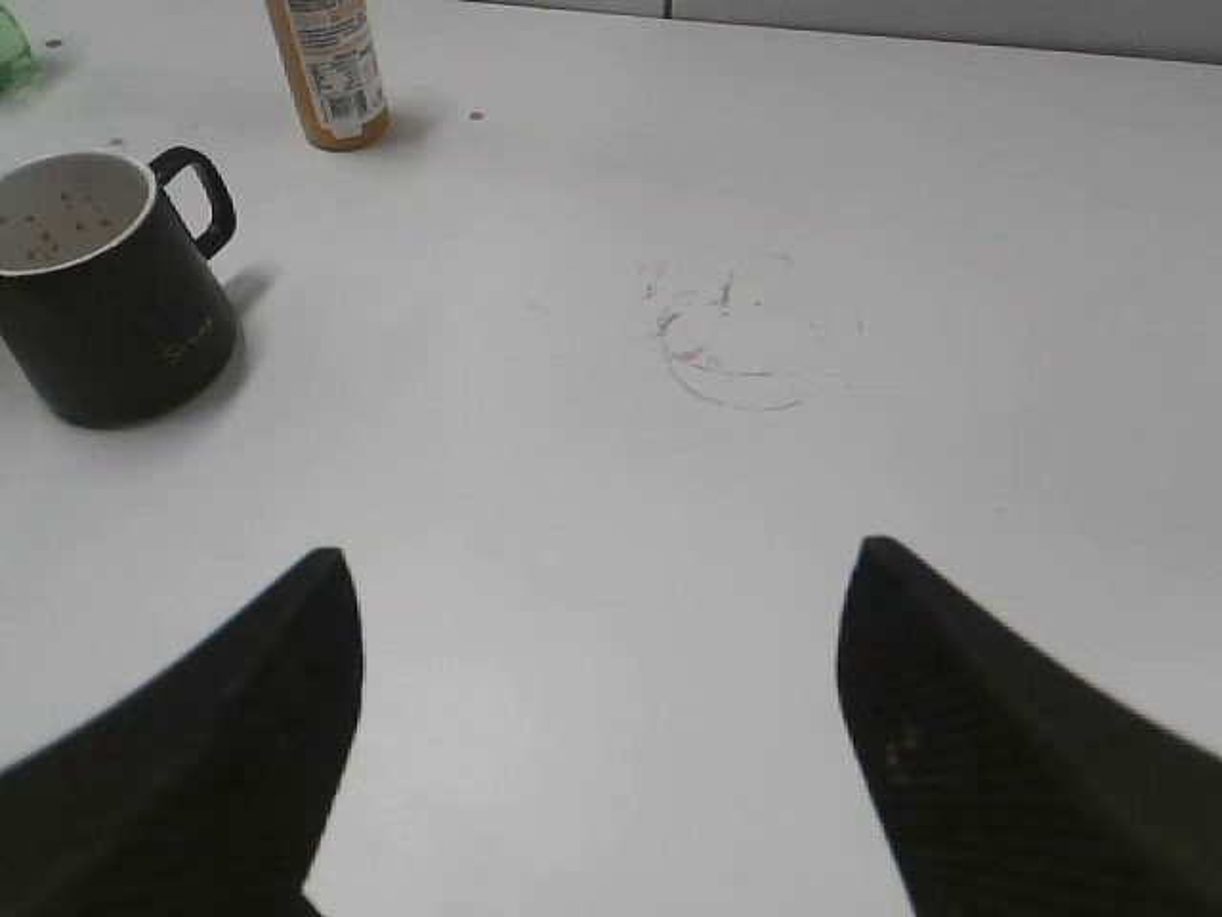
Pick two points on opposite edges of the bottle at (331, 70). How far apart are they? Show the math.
Real size ≈ 4.7 cm
Edge pixels: (289, 79), (375, 61)
Size in pixels = √((375 - 289)² + (79 - 61)²) = 88 px
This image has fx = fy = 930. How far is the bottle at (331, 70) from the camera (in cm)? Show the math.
Distance = focal length · real size / size in pixels = 930 · 4.7 / 88 = 49.7 cm
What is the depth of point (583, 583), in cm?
36.1
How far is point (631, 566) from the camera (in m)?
0.365
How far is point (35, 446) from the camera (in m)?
0.408
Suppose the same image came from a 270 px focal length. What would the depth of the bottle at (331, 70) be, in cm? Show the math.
Distance = focal length · real size / size in pixels = 270 · 4.7 / 88 = 14.4 cm
